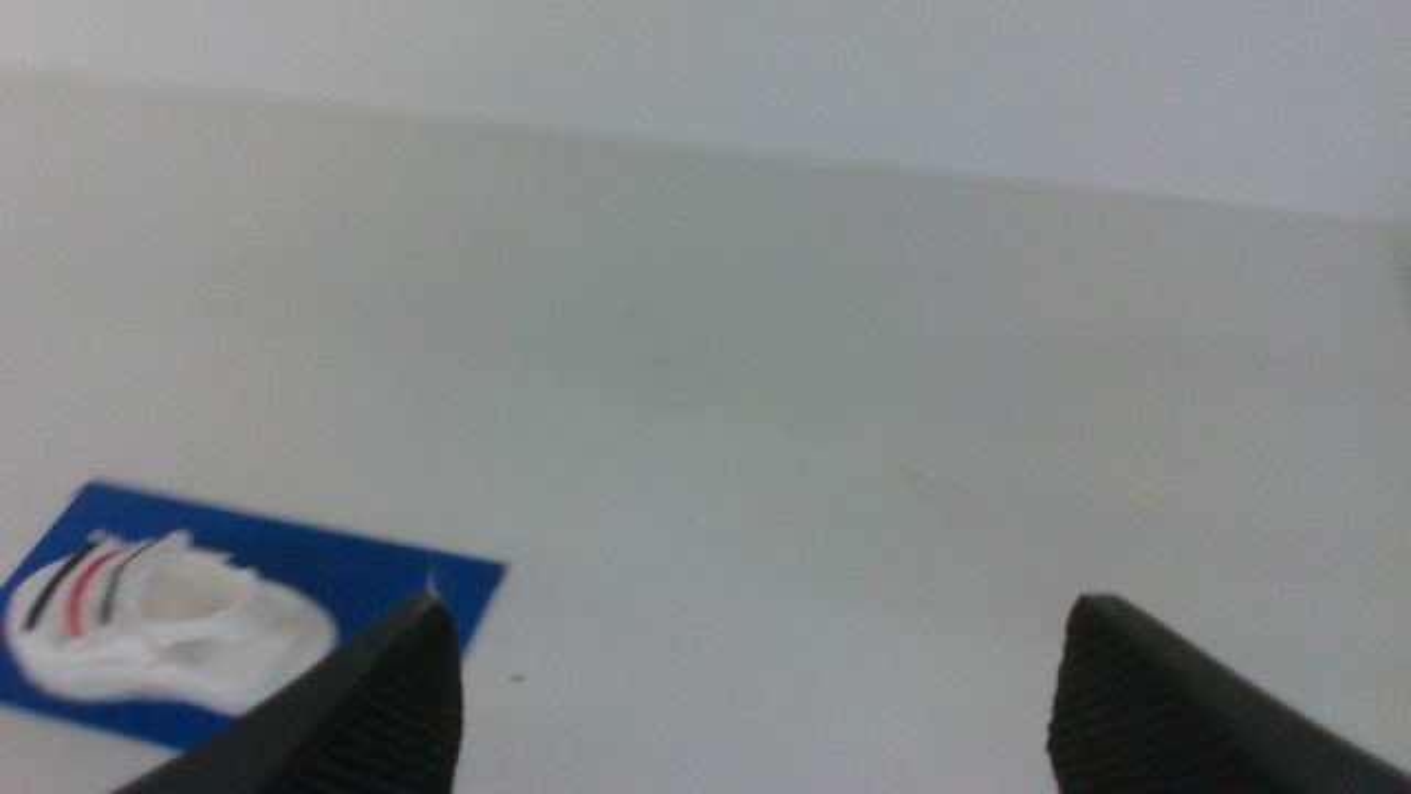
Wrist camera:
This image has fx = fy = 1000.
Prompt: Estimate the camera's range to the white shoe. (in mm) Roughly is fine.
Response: 375 millimeters from the camera.

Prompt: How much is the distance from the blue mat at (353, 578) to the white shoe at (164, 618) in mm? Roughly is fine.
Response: roughly 70 millimeters

